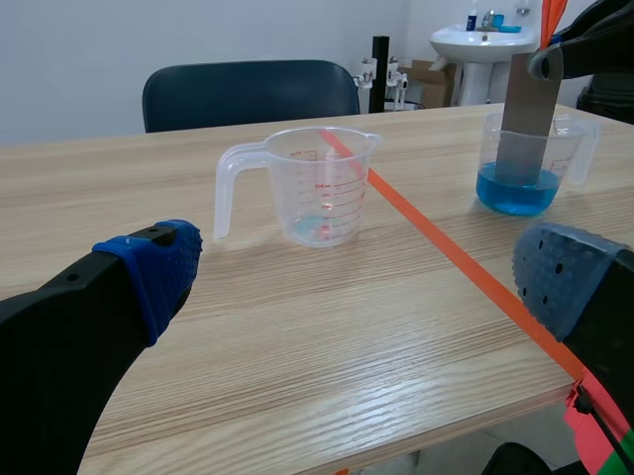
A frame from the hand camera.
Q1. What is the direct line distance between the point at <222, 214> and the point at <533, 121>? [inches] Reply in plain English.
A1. Best guess: 11.5 inches.

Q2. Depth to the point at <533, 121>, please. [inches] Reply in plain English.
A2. It's 13.9 inches away.

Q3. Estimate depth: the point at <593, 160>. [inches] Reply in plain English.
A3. I'd estimate 21.3 inches.

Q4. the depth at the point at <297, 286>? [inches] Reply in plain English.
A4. The point at <297, 286> sits about 11.8 inches away.

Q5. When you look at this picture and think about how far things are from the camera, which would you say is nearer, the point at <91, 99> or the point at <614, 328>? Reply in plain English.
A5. That would be the point at <614, 328>.

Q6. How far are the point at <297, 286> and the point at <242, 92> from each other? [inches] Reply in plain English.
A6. Roughly 23.6 inches in a straight line.

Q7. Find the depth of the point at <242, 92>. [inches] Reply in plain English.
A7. Looks like 30.6 inches.

